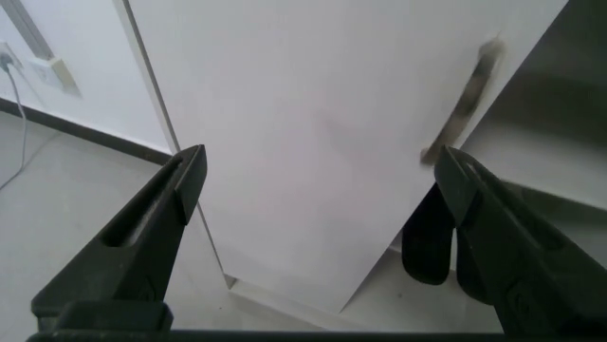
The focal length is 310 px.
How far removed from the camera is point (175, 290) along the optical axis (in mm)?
668

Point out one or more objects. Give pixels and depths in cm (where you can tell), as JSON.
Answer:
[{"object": "closed door leaf", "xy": [284, 95]}, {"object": "dark slipper", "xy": [424, 237], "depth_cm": 41.6}]

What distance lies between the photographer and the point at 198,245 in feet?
2.361

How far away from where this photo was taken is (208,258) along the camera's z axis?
713mm
